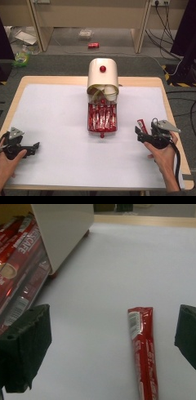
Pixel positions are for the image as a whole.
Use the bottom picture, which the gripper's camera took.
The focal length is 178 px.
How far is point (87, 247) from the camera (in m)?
0.299
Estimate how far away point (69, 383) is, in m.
0.150
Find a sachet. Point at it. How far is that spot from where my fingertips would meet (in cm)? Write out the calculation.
Where the fingertips would meet: pixel (110, 312), depth ≈ 11.2 cm
Sachet: pixel (143, 347), depth ≈ 14.9 cm
Forward = object depth - fingertip depth = 14.9 - 11.2 = 3.7 cm
Right of the fingertips ≈ 3.0 cm
Down from the fingertips ≈ 3.2 cm
Straight-line distance = sqrt(forward^2 + right^2 + down^2) = sqrt(3.7^2 + 3.0^2 + 3.2^2) = 5.7 cm
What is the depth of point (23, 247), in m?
0.177
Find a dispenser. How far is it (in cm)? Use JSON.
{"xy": [63, 232], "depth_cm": 22.9}
